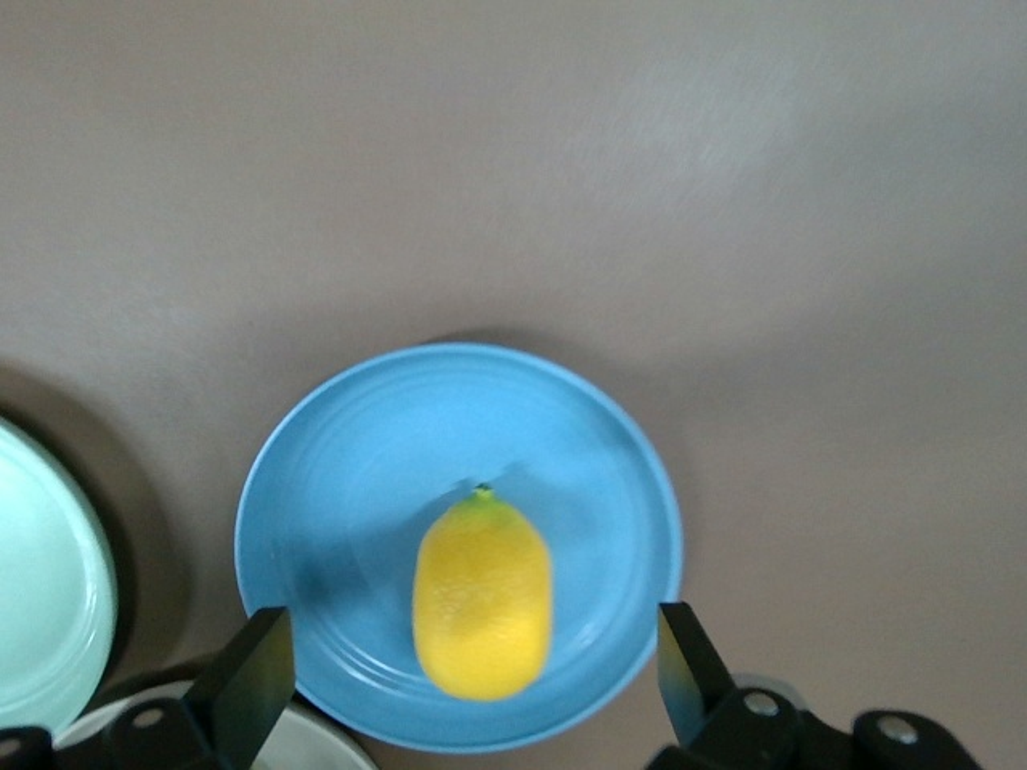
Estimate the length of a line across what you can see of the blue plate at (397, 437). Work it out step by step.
True size ~ 19.4 cm
Edge pixels: (346, 371), (577, 722)
Size in the image = sqrt((577 - 346)**2 + (722 - 371)**2) = 420 px
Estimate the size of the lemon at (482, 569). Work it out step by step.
True size ~ 8.4 cm
Edge pixels: (482, 485), (482, 700)
Size in the image = 700 - 485 = 215 px
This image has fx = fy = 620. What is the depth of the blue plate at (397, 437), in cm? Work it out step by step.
Distance = focal length * true size / size in the image = 620 * 19.4 / 420 = 28.6 cm
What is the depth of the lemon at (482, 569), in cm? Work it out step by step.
Distance = focal length * true size / size in the image = 620 * 8.4 / 215 = 24.2 cm
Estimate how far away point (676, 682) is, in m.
0.132
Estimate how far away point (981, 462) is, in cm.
29.2
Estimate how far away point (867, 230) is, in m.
0.269
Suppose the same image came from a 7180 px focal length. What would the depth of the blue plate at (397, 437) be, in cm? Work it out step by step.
Distance = focal length * true size / size in the image = 7180 * 19.4 / 420 = 331.6 cm
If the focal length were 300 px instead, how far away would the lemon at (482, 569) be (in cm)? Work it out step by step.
Distance = focal length * true size / size in the image = 300 * 8.4 / 215 = 11.7 cm
